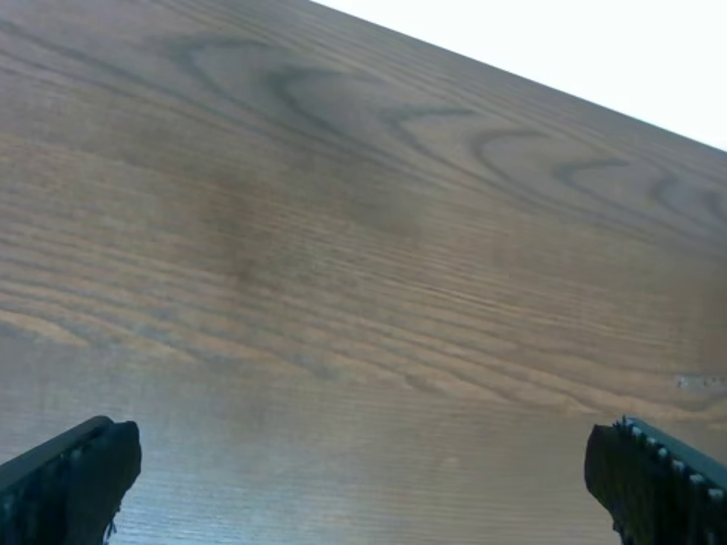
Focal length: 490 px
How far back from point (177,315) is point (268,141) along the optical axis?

around 56 millimeters

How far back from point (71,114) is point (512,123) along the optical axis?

around 143 millimeters

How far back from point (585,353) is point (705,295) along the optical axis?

around 73 millimeters

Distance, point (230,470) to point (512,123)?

around 427 millimeters

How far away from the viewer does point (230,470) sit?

around 355 millimeters

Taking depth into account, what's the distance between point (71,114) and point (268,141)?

around 151 millimeters

